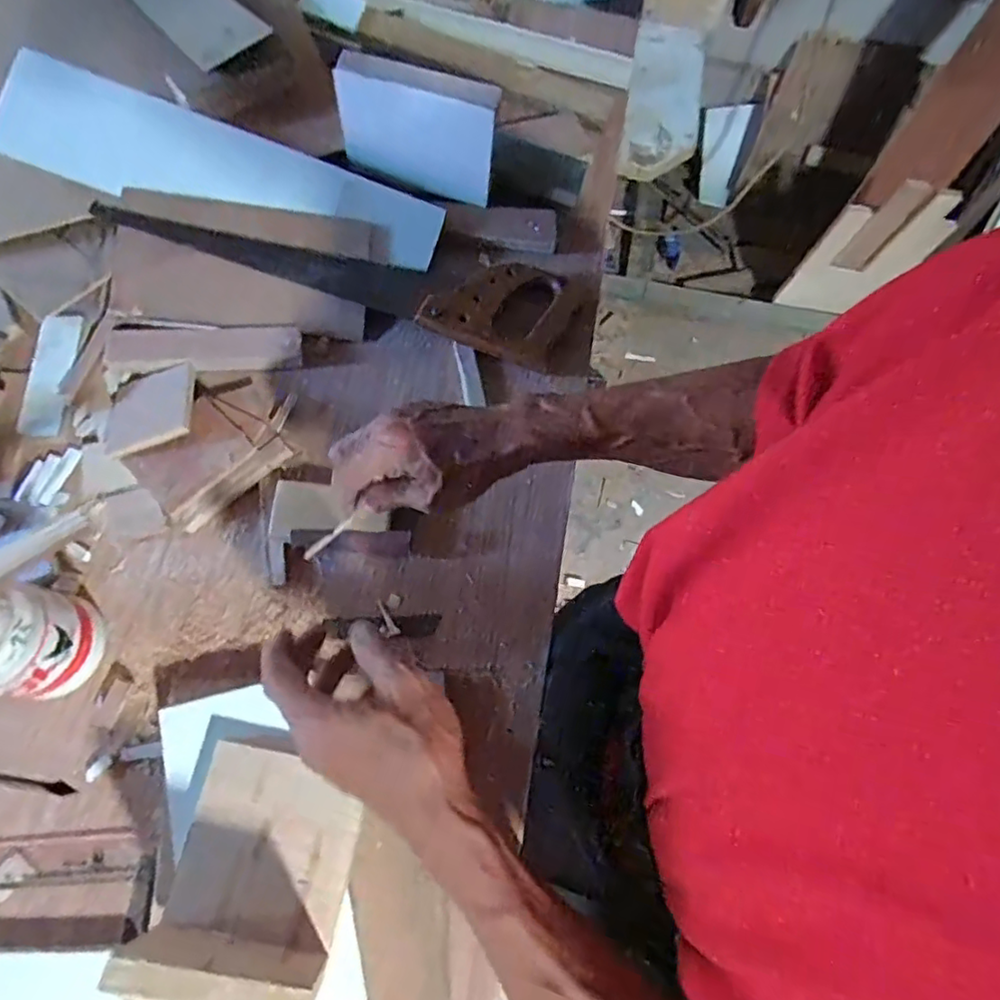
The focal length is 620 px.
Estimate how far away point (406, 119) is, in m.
0.584
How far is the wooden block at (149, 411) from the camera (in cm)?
54.3
